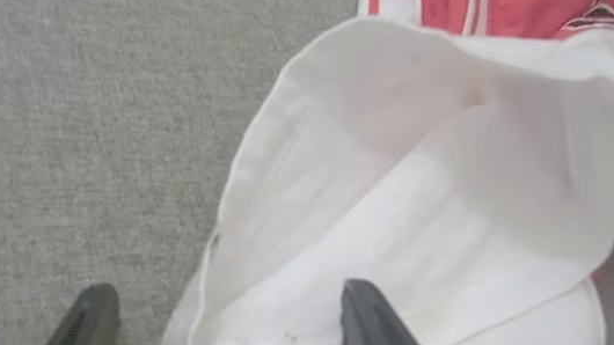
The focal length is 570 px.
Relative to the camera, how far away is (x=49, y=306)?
9.7 centimetres

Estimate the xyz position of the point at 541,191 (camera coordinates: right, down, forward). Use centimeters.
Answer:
(5.1, 0.5, 13.2)

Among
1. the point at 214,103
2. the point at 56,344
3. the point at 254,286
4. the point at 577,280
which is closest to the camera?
the point at 56,344

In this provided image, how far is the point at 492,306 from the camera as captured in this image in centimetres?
12.2

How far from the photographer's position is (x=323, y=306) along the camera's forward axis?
109 millimetres

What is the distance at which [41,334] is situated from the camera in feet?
0.306

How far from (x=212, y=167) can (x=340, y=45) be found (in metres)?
0.040

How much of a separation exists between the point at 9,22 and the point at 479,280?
12.4 centimetres

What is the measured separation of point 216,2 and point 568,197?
0.370ft

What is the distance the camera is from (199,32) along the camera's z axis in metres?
0.166

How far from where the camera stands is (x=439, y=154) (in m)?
0.135

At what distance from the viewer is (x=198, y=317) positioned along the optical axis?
0.296 feet

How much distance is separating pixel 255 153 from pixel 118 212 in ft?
0.103

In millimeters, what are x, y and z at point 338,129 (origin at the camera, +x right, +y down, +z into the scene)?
(7, -9, 130)

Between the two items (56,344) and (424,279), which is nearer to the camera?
(56,344)

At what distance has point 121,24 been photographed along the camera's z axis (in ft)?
0.499

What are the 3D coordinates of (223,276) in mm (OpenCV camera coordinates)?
(-15, 19, 103)

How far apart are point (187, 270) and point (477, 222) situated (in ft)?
0.215

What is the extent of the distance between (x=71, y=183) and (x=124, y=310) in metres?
0.030

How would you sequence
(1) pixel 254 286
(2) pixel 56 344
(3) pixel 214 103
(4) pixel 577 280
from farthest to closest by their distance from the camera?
(3) pixel 214 103, (4) pixel 577 280, (1) pixel 254 286, (2) pixel 56 344

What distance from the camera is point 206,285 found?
100 millimetres

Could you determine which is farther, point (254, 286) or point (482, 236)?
point (482, 236)

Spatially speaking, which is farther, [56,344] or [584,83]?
[584,83]
